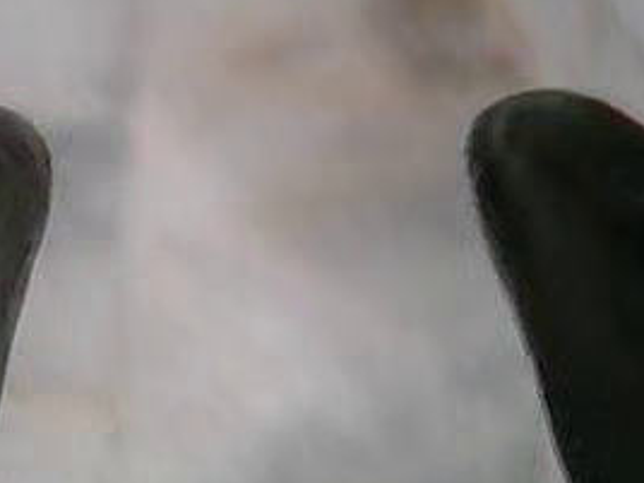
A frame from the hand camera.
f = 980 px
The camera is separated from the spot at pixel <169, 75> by 68.6 centimeters.
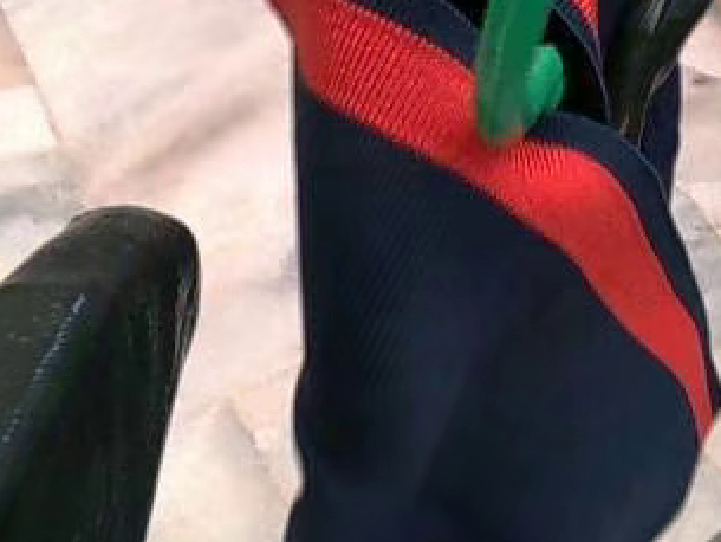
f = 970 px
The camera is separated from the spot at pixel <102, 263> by 8.2 centimeters.
